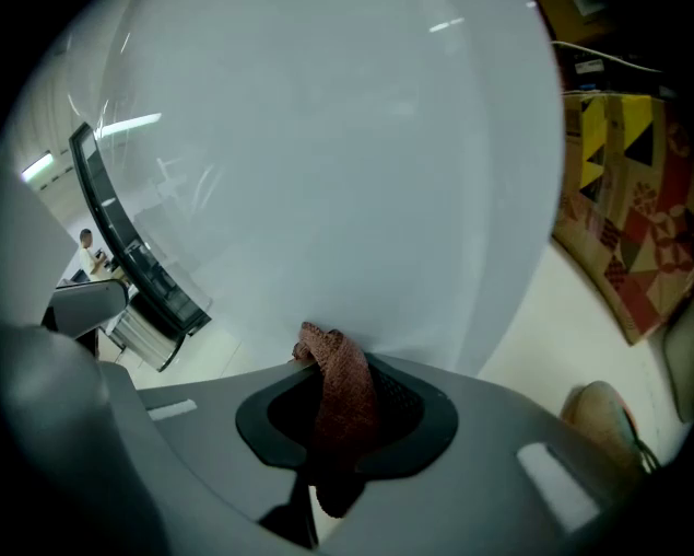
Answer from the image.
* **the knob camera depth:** Knob not visible.
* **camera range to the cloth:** 0.069 meters.
